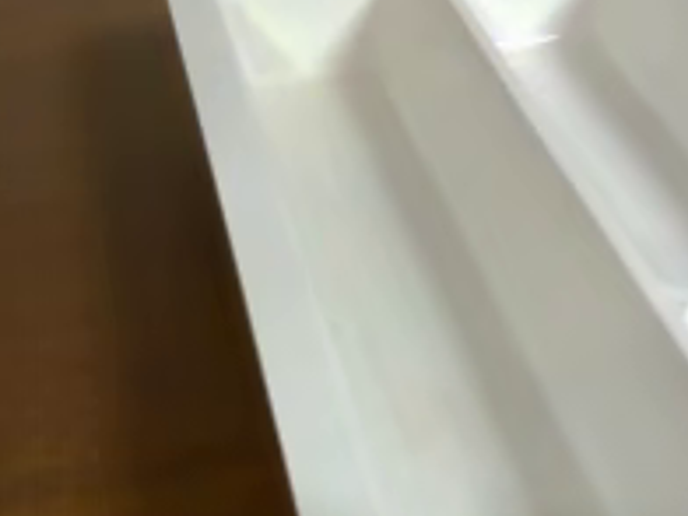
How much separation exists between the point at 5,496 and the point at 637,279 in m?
0.17

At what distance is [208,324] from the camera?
1.117 ft

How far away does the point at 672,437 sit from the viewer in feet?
0.88

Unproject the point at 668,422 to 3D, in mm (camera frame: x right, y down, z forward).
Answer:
(69, 36, 269)

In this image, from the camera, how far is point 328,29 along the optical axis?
43.7 centimetres

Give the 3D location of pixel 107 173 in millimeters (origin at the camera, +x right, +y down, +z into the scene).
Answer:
(-84, -30, 398)

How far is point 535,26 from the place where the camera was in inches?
17.95

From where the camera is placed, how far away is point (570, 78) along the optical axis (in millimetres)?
445

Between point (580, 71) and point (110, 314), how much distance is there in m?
0.21

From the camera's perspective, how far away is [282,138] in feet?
1.36

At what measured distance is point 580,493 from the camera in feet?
0.98

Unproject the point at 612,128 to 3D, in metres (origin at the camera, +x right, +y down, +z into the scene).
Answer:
(0.089, -0.045, 0.422)

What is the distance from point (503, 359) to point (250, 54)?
0.536 ft

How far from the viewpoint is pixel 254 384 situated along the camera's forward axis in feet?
1.06

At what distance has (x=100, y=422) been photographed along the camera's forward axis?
309 mm

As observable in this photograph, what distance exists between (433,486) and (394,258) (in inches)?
3.52
